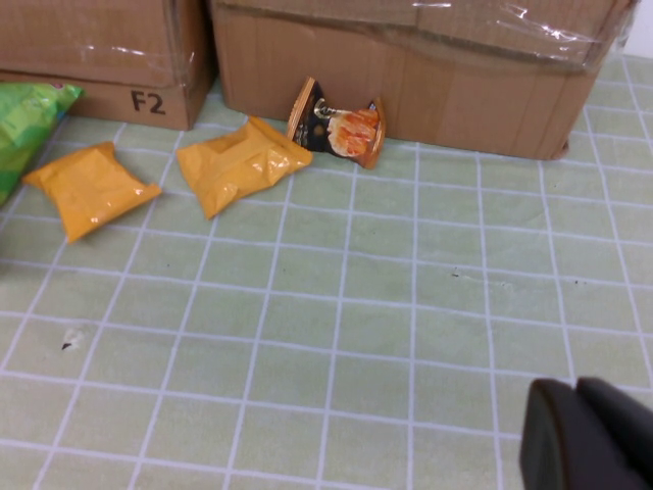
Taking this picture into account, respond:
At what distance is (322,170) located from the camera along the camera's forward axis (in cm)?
48.3

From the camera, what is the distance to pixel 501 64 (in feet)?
1.438

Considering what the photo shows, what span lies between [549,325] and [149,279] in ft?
0.859

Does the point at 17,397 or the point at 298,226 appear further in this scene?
the point at 298,226

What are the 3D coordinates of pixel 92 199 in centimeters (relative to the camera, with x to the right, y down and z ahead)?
(-15.6, -4.0, 41.8)

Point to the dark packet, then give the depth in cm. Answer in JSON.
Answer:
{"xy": [339, 123], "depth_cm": 47.8}

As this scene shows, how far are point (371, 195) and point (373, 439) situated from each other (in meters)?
0.193

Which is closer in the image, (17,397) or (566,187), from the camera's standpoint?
(17,397)

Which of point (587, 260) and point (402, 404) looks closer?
point (402, 404)

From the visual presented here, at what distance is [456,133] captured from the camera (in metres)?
0.497

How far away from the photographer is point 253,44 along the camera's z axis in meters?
0.465

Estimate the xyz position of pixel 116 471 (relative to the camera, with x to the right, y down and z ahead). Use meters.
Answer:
(-0.109, 0.112, 0.329)

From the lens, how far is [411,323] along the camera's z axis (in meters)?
0.397

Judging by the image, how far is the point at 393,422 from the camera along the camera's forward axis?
0.354 metres

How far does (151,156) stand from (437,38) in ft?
0.756

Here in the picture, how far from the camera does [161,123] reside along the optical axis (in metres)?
0.501

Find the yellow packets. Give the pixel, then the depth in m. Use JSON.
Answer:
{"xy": [243, 162], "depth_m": 0.449}

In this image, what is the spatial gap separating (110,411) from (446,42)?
1.055 feet

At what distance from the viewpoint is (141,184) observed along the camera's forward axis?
1.410 ft
